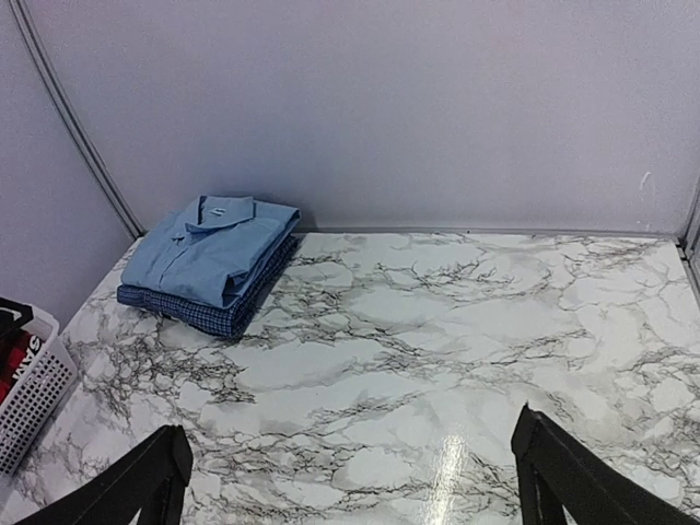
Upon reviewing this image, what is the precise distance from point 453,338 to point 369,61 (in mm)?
367

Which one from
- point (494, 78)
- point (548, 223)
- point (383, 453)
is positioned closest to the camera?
point (383, 453)

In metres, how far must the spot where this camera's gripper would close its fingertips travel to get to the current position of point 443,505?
0.28

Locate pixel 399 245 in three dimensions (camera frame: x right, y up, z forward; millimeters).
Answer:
(90, 22, 573)

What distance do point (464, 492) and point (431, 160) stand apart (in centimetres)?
42.8

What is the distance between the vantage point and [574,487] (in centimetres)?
6.2

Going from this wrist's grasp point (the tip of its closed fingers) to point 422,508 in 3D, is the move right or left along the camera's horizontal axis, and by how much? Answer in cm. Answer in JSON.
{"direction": "right", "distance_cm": 7.4}

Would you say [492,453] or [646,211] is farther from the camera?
[646,211]

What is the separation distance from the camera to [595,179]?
0.44m

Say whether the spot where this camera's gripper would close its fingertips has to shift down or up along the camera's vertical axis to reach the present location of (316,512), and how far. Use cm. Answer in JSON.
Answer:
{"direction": "down", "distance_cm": 19.4}

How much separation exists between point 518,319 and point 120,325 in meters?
0.66

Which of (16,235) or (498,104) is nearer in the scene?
(498,104)

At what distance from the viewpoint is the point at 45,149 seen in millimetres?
651

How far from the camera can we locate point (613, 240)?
45.6cm

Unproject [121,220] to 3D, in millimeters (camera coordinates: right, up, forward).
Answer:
(-574, 103, 872)

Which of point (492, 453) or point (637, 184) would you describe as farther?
point (637, 184)

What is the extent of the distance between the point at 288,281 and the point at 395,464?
329 millimetres

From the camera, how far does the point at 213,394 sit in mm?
450

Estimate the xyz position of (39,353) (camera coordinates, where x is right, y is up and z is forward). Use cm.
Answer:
(-46.9, -14.7, 44.4)

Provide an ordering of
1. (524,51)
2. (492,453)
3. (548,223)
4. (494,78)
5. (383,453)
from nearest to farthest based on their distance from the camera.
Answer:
1. (492,453)
2. (383,453)
3. (524,51)
4. (494,78)
5. (548,223)

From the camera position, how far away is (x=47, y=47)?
1.866 ft

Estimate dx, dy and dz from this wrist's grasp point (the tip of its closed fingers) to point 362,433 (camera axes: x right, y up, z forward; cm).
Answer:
(2.2, -13.0, 27.3)

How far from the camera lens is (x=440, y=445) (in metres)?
0.33

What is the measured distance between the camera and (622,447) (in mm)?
263

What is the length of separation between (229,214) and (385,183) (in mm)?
260

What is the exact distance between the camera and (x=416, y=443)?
1.122ft

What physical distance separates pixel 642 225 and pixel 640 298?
0.15 meters
